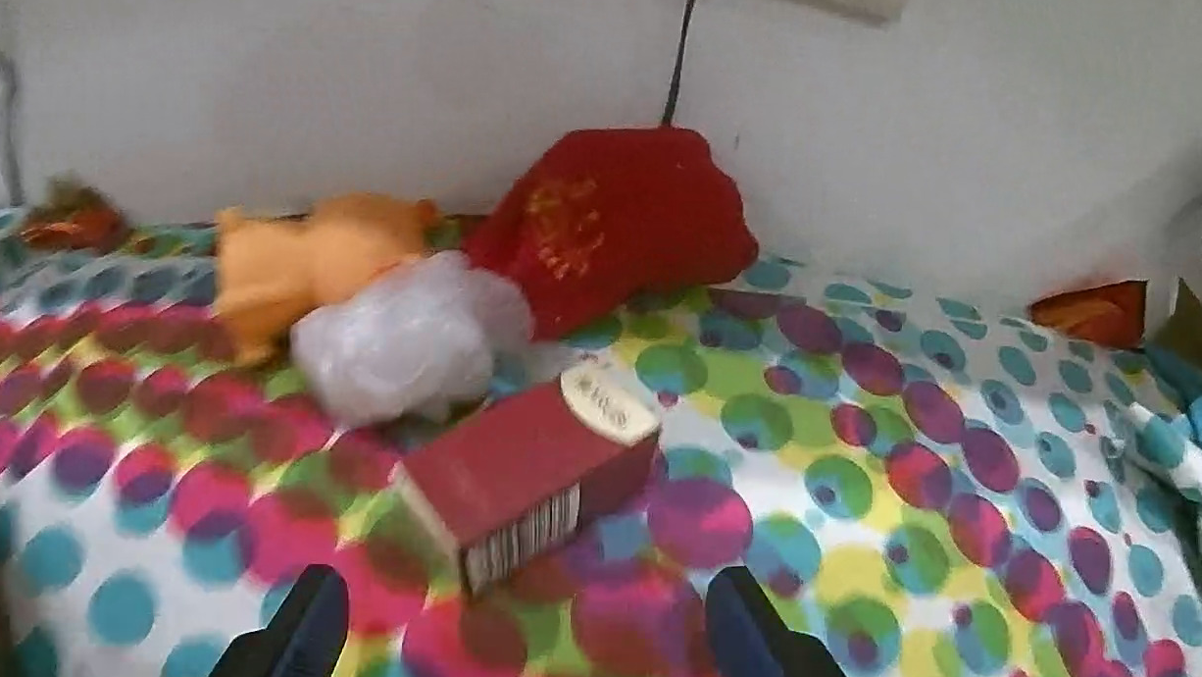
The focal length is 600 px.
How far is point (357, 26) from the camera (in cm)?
18.9
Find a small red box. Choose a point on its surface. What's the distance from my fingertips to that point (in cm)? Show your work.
Where the fingertips would meet: at (537, 572), depth ~ 12.9 cm
Small red box: at (528, 489), depth ~ 13.4 cm
Forward = object depth - fingertip depth = 13.4 - 12.9 = 0.5 cm
Right of the fingertips ~ -0.2 cm
Down from the fingertips ~ -1.8 cm
Total distance = sqrt(forward**2 + right**2 + down**2) = sqrt(0.5**2 + (-0.2)**2 + (-1.8)**2) = 1.9 cm
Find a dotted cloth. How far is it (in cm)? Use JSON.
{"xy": [921, 498], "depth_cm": 16.2}
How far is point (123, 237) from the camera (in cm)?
25.6
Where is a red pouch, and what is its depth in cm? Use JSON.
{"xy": [617, 234], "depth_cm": 18.0}
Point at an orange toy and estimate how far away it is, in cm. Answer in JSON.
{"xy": [293, 263], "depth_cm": 17.4}
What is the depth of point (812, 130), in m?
0.195
